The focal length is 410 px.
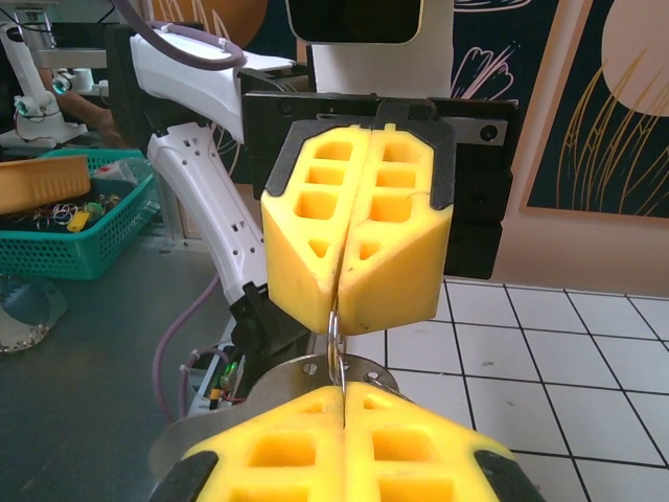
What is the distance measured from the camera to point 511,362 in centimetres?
55.2

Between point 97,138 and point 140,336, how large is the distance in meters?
0.854

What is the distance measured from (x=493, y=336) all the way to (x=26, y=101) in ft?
3.973

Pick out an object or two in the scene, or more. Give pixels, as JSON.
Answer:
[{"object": "keyring", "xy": [332, 335]}]

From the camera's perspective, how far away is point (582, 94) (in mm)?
598

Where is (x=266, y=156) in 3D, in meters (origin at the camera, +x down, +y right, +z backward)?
(-0.038, -0.026, -0.160)

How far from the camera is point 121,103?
0.411 meters

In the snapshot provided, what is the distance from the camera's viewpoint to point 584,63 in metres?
0.576

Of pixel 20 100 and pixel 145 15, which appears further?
pixel 20 100

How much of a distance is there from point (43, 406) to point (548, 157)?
0.773 m

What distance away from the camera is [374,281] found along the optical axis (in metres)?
0.095

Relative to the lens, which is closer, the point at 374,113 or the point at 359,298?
the point at 359,298

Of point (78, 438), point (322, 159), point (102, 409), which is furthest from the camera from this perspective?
point (102, 409)

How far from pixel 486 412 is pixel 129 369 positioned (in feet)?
1.454

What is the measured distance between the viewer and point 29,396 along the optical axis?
1.577 feet

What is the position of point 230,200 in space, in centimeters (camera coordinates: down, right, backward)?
(-5.9, -11.1, -44.3)

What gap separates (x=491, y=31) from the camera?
22.27 inches

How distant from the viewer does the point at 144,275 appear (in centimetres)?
68.0
